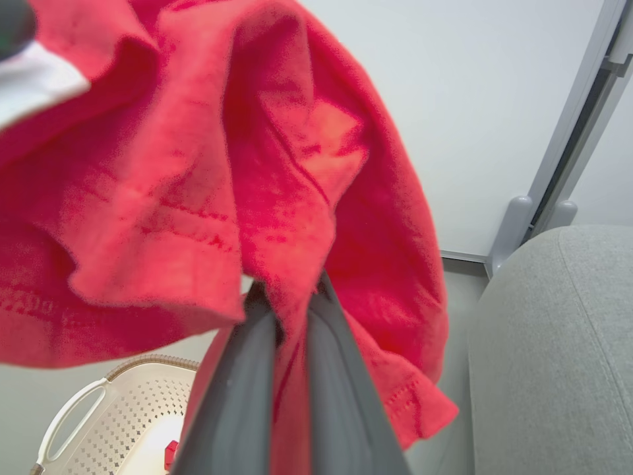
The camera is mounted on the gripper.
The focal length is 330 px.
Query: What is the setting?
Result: Indoors, with a pale floor and white panels
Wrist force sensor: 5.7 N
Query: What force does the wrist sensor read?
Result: The wrist force sensor reads 5.7 N.
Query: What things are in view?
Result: Red cloth, gripper fingers, cream basket, grey upholstered seat, white panels
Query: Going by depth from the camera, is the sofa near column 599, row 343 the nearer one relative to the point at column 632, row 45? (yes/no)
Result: Yes
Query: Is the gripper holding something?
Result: Yes, it is.
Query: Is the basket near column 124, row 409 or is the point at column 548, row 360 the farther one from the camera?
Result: The basket near column 124, row 409
